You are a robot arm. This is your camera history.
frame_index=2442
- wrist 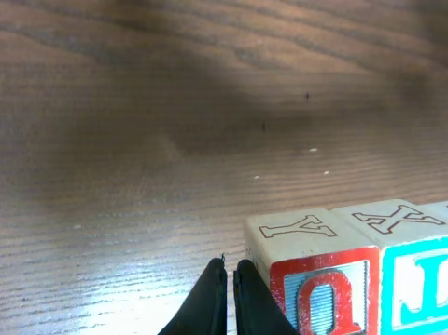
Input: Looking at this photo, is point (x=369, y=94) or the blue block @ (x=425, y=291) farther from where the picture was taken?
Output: point (x=369, y=94)
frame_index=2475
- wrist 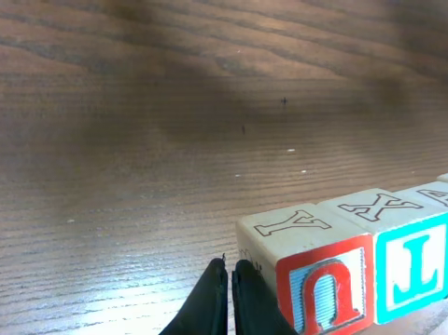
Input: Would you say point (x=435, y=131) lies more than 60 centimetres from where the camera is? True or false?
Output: false
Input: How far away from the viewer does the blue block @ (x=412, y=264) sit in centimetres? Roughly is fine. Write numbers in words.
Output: eight centimetres
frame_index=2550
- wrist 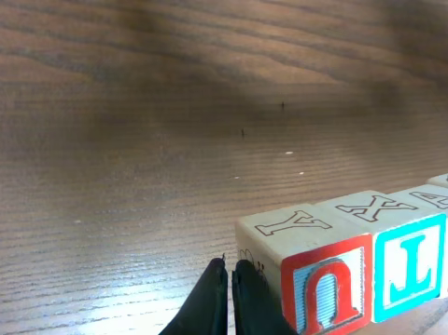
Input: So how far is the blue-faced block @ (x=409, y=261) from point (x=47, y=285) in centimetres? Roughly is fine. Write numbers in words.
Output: eighteen centimetres
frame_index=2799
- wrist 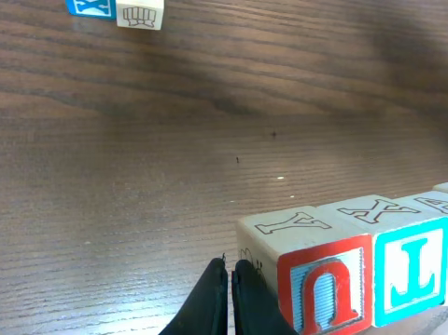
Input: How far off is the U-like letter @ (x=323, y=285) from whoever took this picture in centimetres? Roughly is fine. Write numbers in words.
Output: eight centimetres
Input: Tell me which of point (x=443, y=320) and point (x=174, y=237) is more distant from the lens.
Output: point (x=443, y=320)
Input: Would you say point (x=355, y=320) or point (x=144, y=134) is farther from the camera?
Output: point (x=144, y=134)
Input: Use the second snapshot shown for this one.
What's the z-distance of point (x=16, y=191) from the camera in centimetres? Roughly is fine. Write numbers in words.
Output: sixteen centimetres
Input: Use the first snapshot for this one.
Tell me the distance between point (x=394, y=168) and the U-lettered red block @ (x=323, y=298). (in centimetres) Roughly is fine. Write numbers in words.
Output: eighteen centimetres
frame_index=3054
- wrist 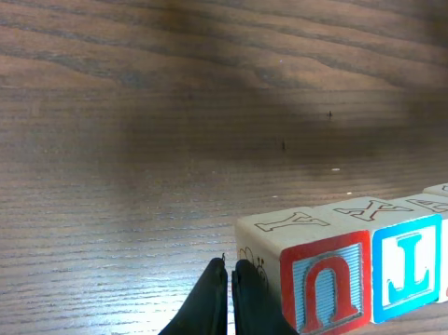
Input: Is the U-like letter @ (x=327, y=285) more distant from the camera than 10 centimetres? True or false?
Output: false
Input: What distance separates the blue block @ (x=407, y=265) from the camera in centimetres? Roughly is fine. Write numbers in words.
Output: nine centimetres
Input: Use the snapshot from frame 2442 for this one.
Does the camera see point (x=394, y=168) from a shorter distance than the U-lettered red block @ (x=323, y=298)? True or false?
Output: false
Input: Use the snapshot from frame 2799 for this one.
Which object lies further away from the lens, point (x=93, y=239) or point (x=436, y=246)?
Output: point (x=93, y=239)
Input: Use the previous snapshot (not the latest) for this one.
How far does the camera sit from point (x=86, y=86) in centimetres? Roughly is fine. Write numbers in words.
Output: twenty-one centimetres
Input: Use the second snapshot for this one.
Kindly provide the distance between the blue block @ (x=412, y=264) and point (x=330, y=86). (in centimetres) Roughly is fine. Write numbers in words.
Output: seventeen centimetres
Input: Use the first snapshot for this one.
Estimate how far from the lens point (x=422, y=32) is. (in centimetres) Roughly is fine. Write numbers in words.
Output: twenty-three centimetres
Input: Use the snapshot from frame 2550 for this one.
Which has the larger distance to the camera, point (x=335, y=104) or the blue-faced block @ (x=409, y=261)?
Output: point (x=335, y=104)
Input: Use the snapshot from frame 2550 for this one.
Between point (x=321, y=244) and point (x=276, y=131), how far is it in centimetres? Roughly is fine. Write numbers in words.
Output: fifteen centimetres
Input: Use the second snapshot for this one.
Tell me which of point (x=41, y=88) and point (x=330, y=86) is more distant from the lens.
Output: point (x=330, y=86)
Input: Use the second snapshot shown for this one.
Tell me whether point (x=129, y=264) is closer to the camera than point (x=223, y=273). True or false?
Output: false
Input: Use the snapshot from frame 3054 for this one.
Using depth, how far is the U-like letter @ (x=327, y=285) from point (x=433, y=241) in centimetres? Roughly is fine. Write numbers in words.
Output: four centimetres
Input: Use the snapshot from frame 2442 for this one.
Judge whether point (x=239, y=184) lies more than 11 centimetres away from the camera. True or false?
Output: true
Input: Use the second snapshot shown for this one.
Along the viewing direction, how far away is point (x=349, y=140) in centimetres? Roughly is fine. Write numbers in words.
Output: twenty-three centimetres
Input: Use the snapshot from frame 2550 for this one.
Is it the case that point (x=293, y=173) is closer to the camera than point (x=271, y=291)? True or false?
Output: false
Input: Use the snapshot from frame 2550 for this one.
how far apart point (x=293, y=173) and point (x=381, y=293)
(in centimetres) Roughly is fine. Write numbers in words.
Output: fourteen centimetres
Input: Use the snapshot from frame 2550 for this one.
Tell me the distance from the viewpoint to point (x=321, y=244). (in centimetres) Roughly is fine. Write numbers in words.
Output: eight centimetres
